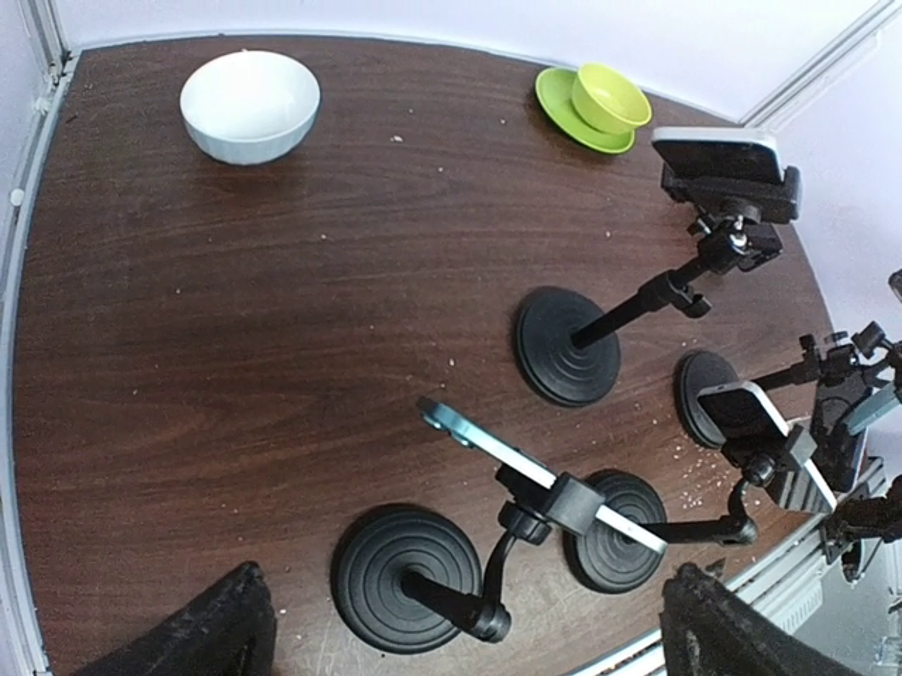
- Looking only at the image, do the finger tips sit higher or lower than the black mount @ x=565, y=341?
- In the image, the finger tips appear lower than the black mount @ x=565, y=341.
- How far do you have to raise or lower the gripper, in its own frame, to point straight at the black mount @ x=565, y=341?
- Go 7.5 cm down.
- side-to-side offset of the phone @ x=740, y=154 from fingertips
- Something like 14.2 cm right.
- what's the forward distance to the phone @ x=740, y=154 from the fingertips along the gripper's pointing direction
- About 16.7 cm.
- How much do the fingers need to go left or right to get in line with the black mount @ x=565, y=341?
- Estimate: 8.6 cm right.
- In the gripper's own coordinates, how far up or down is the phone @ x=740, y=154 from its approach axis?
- Roughly 9.7 cm up.
